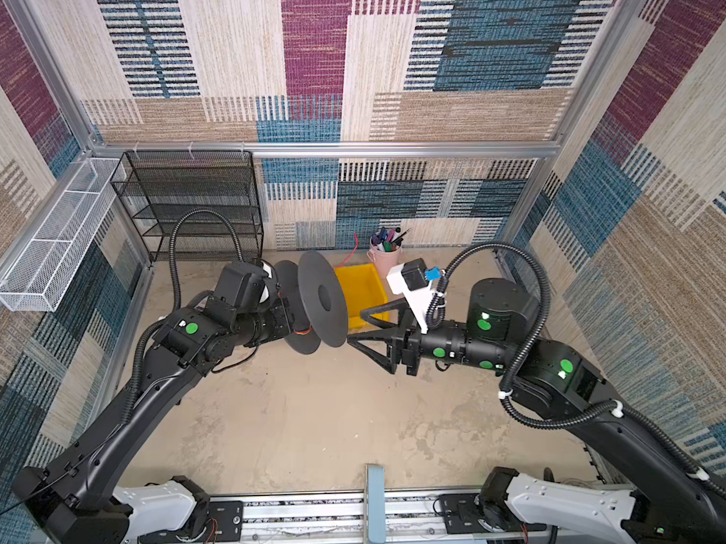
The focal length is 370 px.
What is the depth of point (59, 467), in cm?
39.0
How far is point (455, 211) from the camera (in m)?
1.180
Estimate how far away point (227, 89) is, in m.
0.866
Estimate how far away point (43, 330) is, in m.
0.785
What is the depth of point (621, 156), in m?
0.792
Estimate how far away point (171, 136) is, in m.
0.952
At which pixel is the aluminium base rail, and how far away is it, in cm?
(320, 531), 73.6 cm
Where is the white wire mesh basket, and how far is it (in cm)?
(39, 279), 71.5 cm
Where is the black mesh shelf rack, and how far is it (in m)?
(191, 201), 1.122 m
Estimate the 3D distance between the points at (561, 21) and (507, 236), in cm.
60.6
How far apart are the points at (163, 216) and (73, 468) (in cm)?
88.5
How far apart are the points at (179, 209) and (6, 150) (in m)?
0.471
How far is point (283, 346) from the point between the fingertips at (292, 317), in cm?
6.2
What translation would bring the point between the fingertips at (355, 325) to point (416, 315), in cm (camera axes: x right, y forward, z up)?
7.1, -7.4, 2.2
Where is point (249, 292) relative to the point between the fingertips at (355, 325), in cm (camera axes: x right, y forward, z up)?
-15.3, -3.8, 5.1
